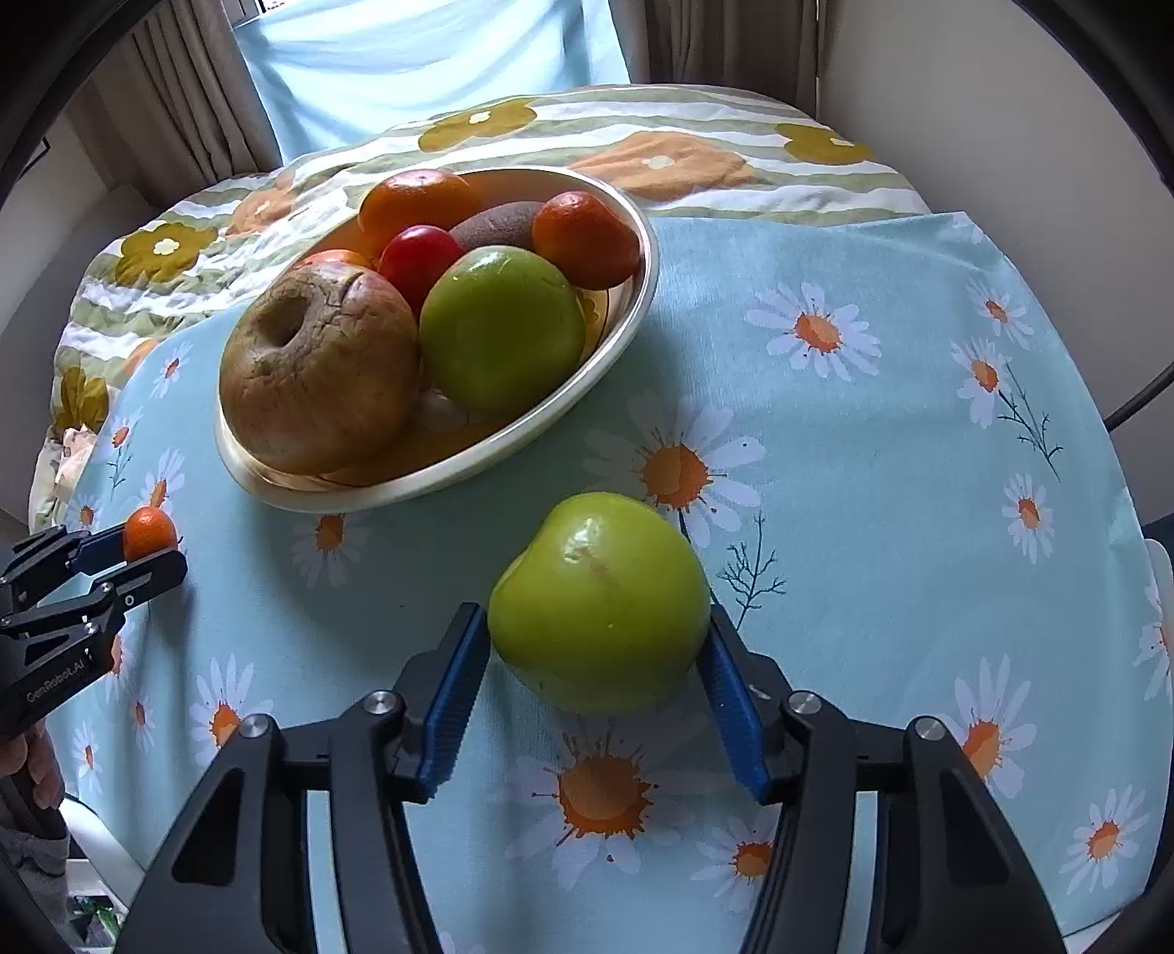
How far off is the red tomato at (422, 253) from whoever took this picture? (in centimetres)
About 13.1 centimetres
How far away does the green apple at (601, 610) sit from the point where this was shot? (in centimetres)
About 8.5 centimetres
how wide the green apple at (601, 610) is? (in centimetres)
About 4.5 centimetres
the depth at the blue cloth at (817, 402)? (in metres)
About 0.153 metres
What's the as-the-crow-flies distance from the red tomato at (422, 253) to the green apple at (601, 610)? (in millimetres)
About 131 millimetres
